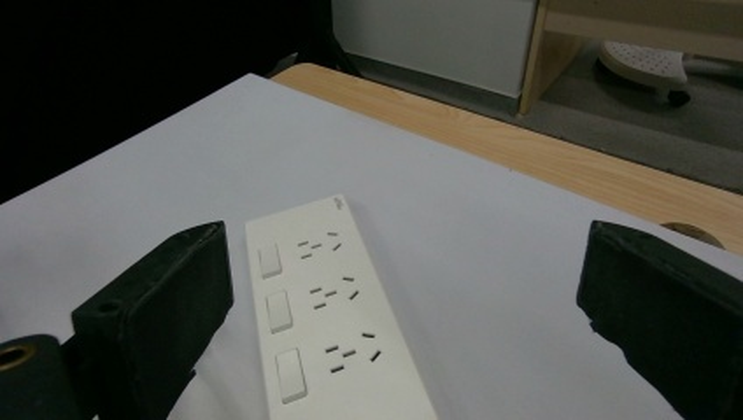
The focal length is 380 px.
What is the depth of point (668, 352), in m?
0.07
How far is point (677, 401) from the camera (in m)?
0.07
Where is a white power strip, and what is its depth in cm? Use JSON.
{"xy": [339, 366], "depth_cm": 21.7}
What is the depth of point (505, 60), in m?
1.35
